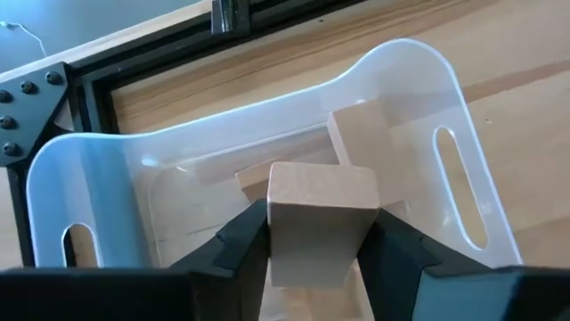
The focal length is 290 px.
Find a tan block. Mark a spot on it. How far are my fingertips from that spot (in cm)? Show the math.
Where the fingertips would meet: at (313, 213), depth ≈ 11.0 cm
Tan block: at (321, 201), depth ≈ 7.9 cm
Forward = object depth - fingertip depth = 7.9 - 11.0 = -3.1 cm
Right of the fingertips ≈ -0.1 cm
Down from the fingertips ≈ -0.9 cm
Straight-line distance = √(forward² + right² + down²) = √((-3.1)² + (-0.1)² + (-0.9)²) = 3.2 cm
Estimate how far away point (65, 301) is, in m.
0.036
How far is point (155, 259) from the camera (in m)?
0.205
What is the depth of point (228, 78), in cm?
21.5
